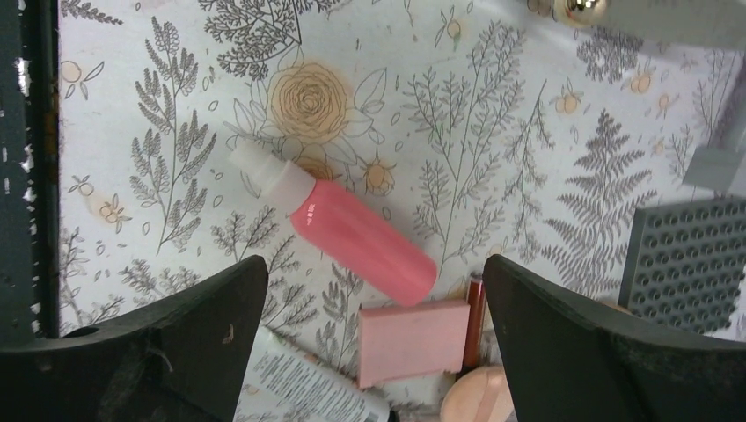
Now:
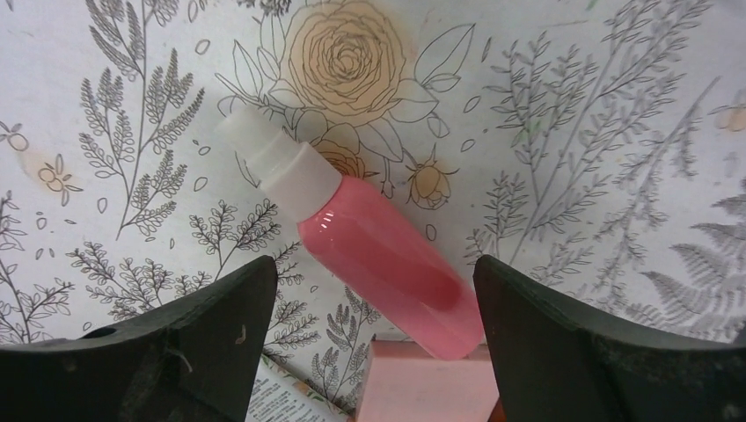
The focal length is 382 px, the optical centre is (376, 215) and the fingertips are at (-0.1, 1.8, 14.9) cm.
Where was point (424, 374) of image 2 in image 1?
[404, 328]
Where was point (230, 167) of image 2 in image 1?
[237, 185]
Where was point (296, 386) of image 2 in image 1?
[306, 357]
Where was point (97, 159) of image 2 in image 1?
[142, 193]
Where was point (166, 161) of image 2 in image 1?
[192, 187]
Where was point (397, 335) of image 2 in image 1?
[378, 301]
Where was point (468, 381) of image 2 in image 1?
[440, 328]
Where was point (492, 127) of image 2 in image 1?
[412, 131]
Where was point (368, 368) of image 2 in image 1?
[360, 335]
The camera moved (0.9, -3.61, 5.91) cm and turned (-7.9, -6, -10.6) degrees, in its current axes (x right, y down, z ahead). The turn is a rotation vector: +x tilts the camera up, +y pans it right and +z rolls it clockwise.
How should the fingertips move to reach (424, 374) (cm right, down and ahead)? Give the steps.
Match in image 1: (404, 328)
Lens distortion: small
Without the rotation = (404, 328) rotated by (7.9, 6, 10.6) degrees = (427, 280)
Disparity in y = 280 - 374 = -94 px
Pixels from centre = 280 - 215 = 65 px
Depth = (focal length × move down - pixels from centre × move ahead) / disparity = (382 × (-3.61) - 65 × 5.91) / (-94) = (-1379.02 - 384.15) / (-94) = -1763.17 / (-94) = 18.8 cm
Right of the camera = (x - centre x) × depth / focal length = (424 - 376) × 18.8 / 382 = 2.4 cm
Down from the camera = (y - centre y) × depth / focal length = (374 - 215) × 18.8 / 382 = 7.8 cm
From the fingertips = (right, down, depth) - fingertips = (2.4, 7.8, 18.8) - (-0.1, 1.8, 14.9) = (2.5, 6.0, 3.9) cm
If I closed now, would that point be between the fingertips? no
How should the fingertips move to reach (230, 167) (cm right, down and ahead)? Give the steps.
Match in image 1: (237, 185)
Lens distortion: small
Without the rotation = (237, 185) rotated by (7.9, 6, 10.6) degrees = (290, 112)
Disparity in x = 290 - 230 = 60 px
Pixels from centre = 290 - 376 = -86 px
Depth = (focal length × move right - pixels from centre × move ahead) / disparity = (382 × 0.9 - (-86) × 5.91) / 60 = (343.8 - (-508.26)) / 60 = 852.06 / 60 = 14.2 cm
Right of the camera = (x - centre x) × depth / focal length = (230 - 376) × 14.2 / 382 = -5.4 cm
Down from the camera = (y - centre y) × depth / focal length = (167 - 215) × 14.2 / 382 = -1.8 cm
From the fingertips = (right, down, depth) - fingertips = (-5.4, -1.8, 14.2) - (-0.1, 1.8, 14.9) = (-5.3, -3.6, -0.7) cm
If I closed now, would that point be between the fingertips? no
